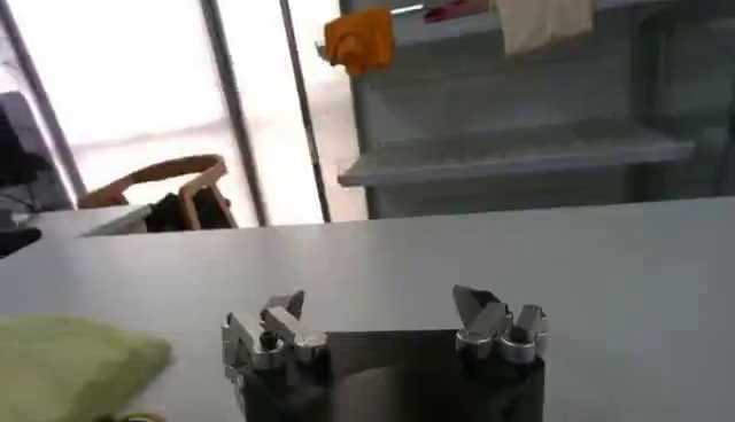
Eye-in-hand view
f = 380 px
- Give me the depth of the point at (131,283). Reply in plain English.
- The point at (131,283) sits about 49.7 cm away.
- Determine whether the point at (710,403) is positioned farther from the camera than the point at (20,78).
- No
- What distance is the point at (614,377) from the camera at? Reply in plain English.
- 23.9 cm or so.
- Please give distance of the point at (20,78) from the point at (708,325). Reply in plain English.
- The distance is about 293.9 cm.
- Estimate how far from the lens the point at (708,325) is. Reply in plain English.
- Its depth is about 26.7 cm.
- What distance is the point at (534,60) from the camera at? Reply in plain English.
- I'd say 122.7 cm.
